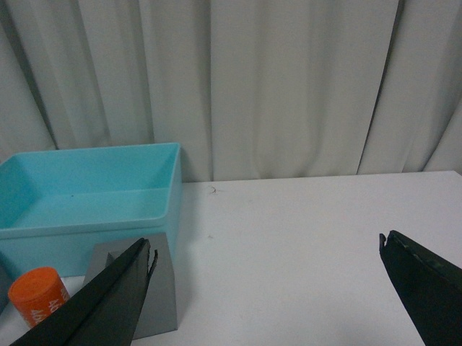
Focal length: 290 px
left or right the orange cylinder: left
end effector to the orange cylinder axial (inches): 5
